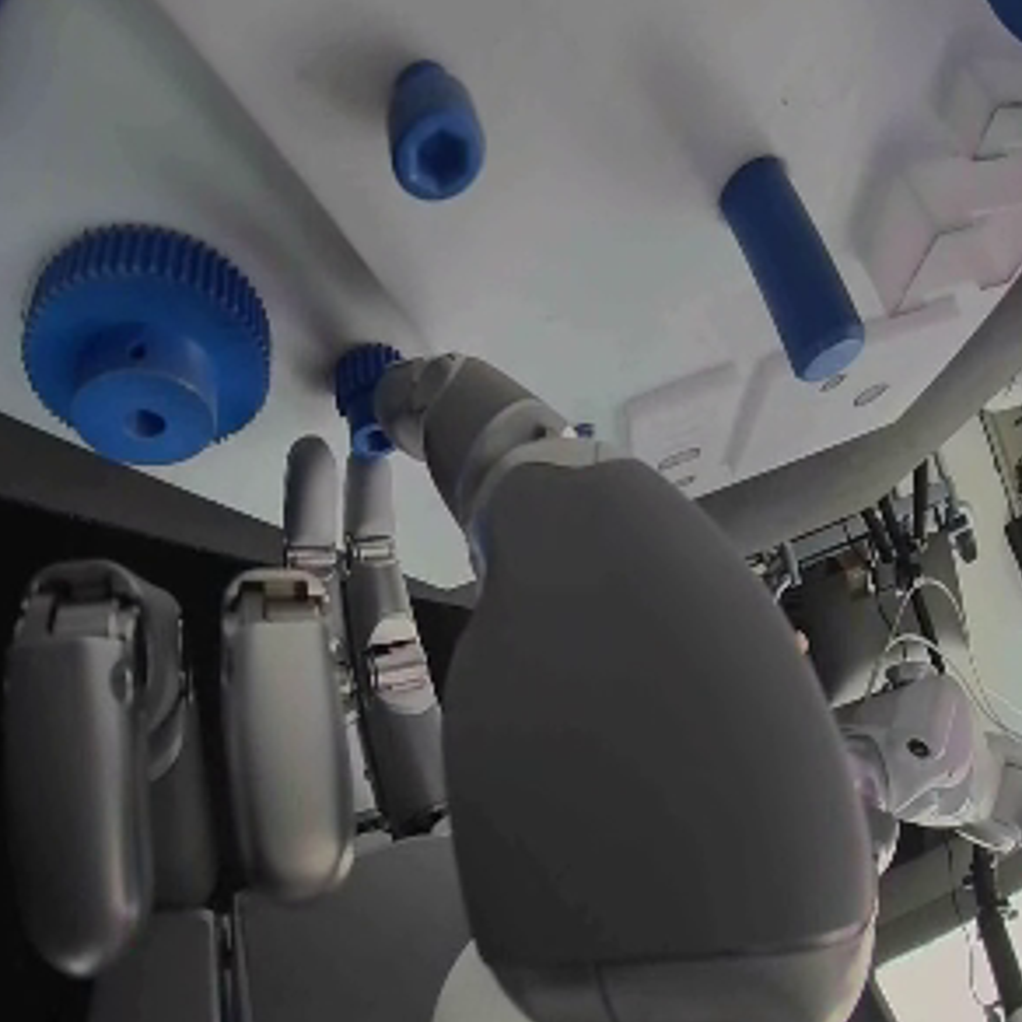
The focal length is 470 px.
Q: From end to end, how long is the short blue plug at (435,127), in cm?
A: About 1.7 cm, I think.
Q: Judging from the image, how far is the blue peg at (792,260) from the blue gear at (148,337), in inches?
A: Best guess: 5.1 in.
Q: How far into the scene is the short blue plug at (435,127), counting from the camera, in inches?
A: Looks like 2.0 in.
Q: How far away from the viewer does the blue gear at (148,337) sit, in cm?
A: 8.1 cm, roughly.
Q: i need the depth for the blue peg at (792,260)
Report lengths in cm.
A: I'd say 7.2 cm.
